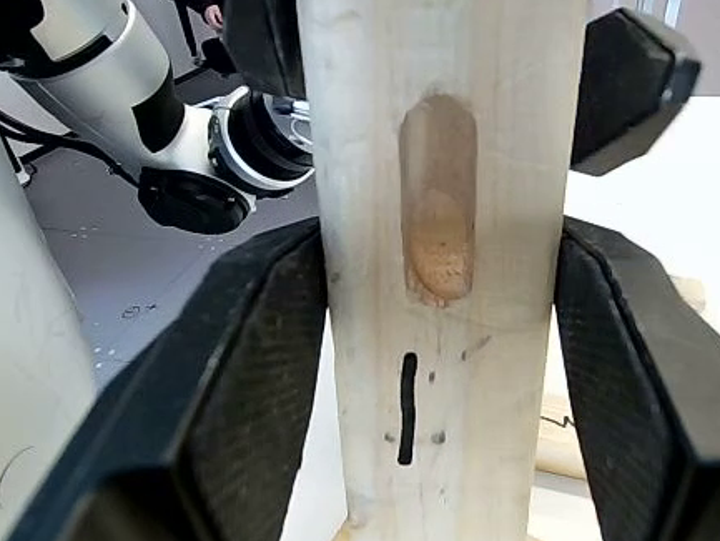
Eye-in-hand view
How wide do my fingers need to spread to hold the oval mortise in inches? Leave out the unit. 0.4
